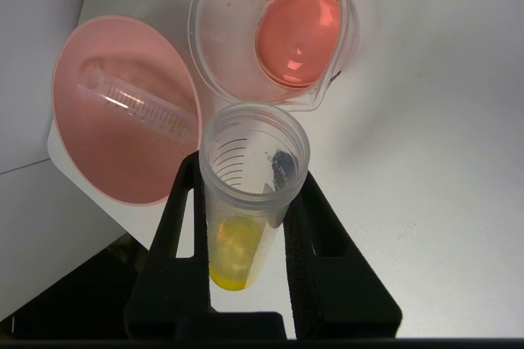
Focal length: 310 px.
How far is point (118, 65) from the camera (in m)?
0.291
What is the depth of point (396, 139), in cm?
23.7
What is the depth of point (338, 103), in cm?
24.8
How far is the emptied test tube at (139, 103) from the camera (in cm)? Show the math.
Real size ≈ 2.9 cm
Opposite edges: (132, 120), (145, 91)
Size in pixels = √((145 - 132)² + (120 - 91)²) = 32 px
Distance from the camera = focal length × real size / size in pixels = 310 × 2.9 / 32 = 28.1 cm
